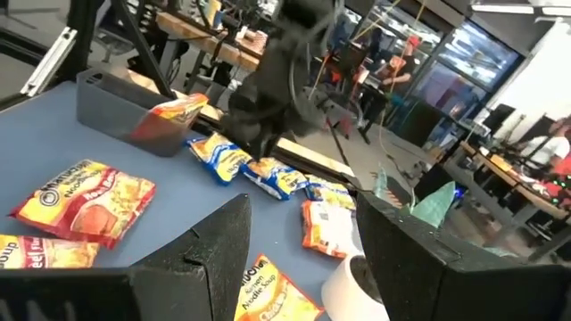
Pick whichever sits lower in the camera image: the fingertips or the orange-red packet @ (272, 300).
In the camera image, the orange-red packet @ (272, 300) appears lower than the fingertips.
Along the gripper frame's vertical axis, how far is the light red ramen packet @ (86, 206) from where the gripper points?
You'd move 11.4 centimeters down.
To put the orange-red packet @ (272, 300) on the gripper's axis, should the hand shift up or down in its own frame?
Shift down.
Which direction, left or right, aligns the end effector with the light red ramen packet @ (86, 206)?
Left, as far as I can tell.
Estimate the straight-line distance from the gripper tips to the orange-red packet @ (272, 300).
28.9 centimeters from the fingertips.
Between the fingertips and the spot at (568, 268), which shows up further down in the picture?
In the picture, the spot at (568, 268) appears further down.
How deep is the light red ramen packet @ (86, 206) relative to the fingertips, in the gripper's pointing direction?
That'd be 19.6 centimeters.
